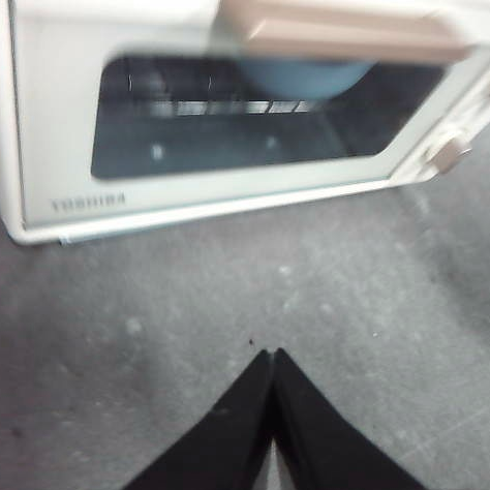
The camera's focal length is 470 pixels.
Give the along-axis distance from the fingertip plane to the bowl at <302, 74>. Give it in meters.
The bowl at <302, 74>: 0.196 m.
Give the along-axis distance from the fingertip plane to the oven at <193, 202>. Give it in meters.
The oven at <193, 202>: 0.206 m.
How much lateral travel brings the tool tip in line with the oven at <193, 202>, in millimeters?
55 mm to the left, approximately.
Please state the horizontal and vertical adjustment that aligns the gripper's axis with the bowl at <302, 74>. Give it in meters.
It's 0.016 m to the right and 0.070 m up in the gripper's frame.
